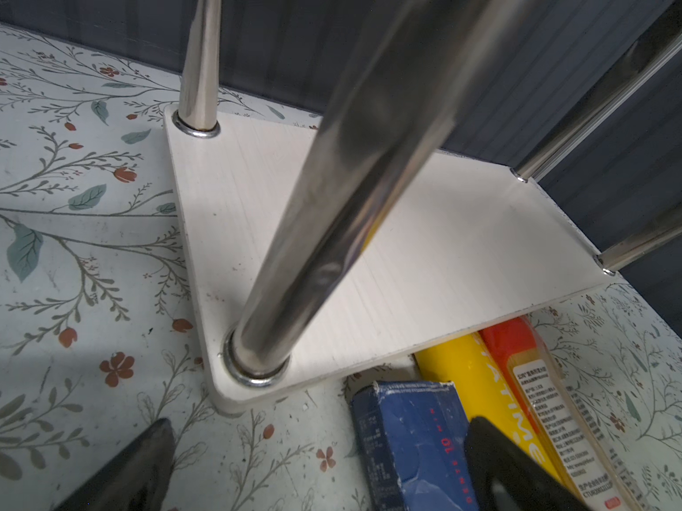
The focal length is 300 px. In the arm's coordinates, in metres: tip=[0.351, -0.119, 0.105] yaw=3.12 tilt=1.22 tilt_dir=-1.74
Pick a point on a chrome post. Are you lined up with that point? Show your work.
Chrome post: pixel (423, 61)
Spot straight below the gripper: (251, 483)
Gap right in the image ≈ -0.020 m, ignoring height (the point only appears right of the landing spot because of the viewpoint)
Gap up in the image ≈ 0.025 m
Image right, in the arm's axes = (cos(yaw), sin(yaw)) = (cos(3.12), sin(3.12)) = (-1.000, 0.022)
Image up, in the arm's axes = (-sin(yaw), cos(yaw)) = (-0.022, -1.000)
Move = gap right × image right + gap up × image up = -0.020 × (-1.000, 0.022) + 0.025 × (-0.022, -1.000) = (0.019, -0.025) m
Goal = tip + move = (0.351, -0.119) + (0.019, -0.025) = (0.370, -0.144) m
Distance to move = √(0.019² + (-0.025)²) = 0.031 m
Lined up (within 0.02 m)? 0.031 ≥ 0.02, so no
